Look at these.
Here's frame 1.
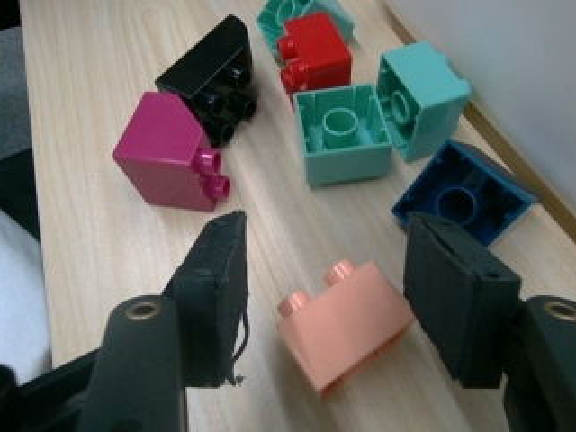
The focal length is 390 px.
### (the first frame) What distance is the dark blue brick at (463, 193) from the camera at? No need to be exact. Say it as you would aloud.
Thirteen centimetres

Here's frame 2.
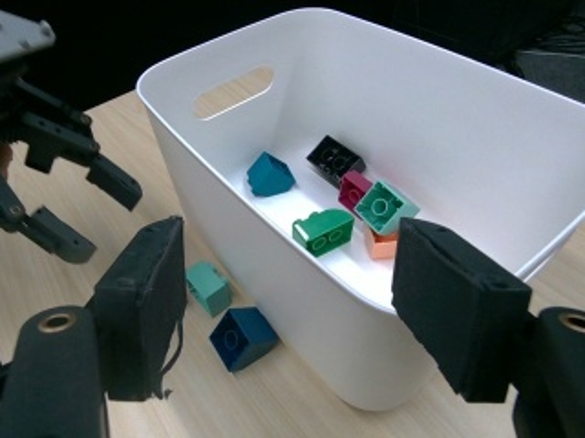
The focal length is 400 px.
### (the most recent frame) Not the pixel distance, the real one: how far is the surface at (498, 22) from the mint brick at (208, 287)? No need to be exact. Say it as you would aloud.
One hundred sixty-four centimetres

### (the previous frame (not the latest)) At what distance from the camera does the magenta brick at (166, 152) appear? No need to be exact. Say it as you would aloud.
Thirteen centimetres

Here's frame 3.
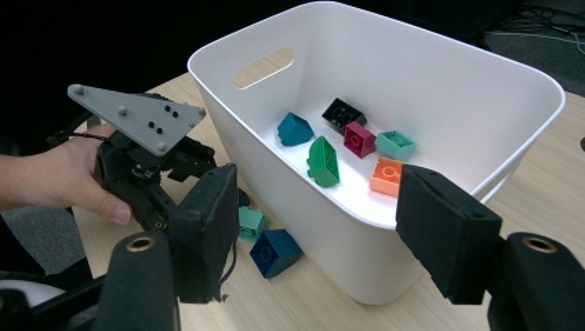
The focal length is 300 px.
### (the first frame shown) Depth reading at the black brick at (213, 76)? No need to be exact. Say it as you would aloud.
Fifteen centimetres

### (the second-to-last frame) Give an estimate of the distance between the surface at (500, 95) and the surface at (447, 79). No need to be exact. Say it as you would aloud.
Four centimetres

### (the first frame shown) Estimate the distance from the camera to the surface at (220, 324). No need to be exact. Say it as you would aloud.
Seven centimetres

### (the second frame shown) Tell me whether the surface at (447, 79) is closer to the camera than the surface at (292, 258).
No

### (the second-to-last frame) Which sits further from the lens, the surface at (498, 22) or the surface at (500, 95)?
The surface at (498, 22)

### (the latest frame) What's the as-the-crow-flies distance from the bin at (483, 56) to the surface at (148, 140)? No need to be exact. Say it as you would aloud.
Twenty-six centimetres

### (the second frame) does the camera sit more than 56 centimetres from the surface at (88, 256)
No

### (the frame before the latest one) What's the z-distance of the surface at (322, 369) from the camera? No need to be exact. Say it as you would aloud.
Twenty-five centimetres

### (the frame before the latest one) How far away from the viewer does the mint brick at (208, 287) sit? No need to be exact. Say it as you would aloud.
Twenty-nine centimetres

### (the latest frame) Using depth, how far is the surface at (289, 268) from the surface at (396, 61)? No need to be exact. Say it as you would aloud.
Twenty-three centimetres

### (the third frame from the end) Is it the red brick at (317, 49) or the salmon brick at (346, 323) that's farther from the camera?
The red brick

